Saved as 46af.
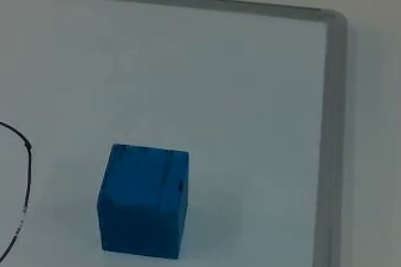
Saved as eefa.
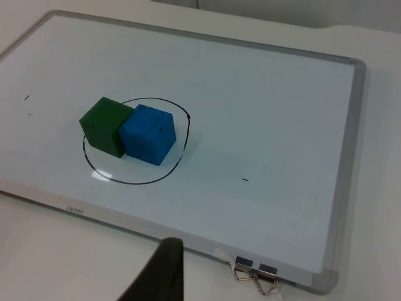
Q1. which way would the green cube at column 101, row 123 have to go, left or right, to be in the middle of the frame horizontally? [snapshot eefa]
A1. right

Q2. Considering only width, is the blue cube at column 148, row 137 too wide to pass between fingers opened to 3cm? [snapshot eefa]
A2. yes

